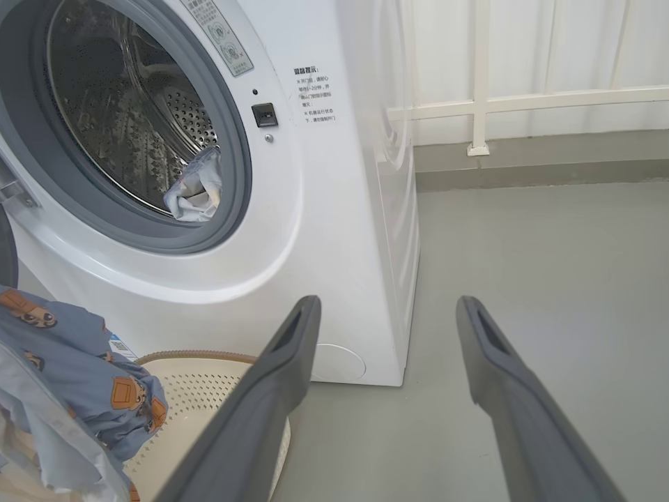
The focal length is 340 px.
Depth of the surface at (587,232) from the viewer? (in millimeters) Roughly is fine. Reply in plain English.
From the viewpoint of this photo, the surface at (587,232) is 728 mm away.

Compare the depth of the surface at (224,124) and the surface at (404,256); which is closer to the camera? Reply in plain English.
Of the surface at (224,124) and the surface at (404,256), nearest the camera position is the surface at (224,124).

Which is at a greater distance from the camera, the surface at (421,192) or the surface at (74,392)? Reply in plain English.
Of the surface at (421,192) and the surface at (74,392), the one farther from the camera is the surface at (421,192).

